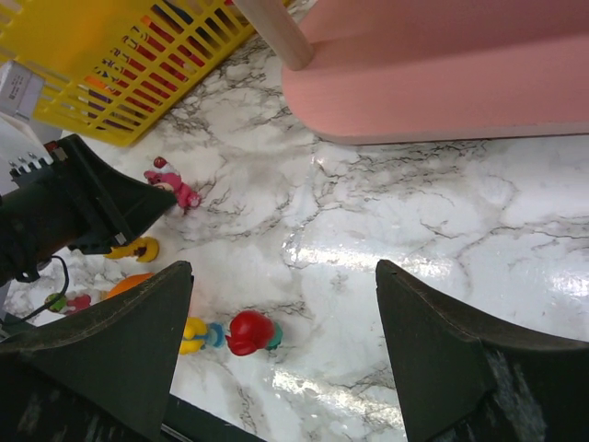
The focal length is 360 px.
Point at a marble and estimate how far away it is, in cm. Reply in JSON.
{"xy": [483, 218], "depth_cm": 26.1}
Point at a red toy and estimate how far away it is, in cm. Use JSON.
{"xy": [254, 331], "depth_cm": 28.1}
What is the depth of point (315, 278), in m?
0.315
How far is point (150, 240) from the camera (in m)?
0.417
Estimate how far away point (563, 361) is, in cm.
4.5
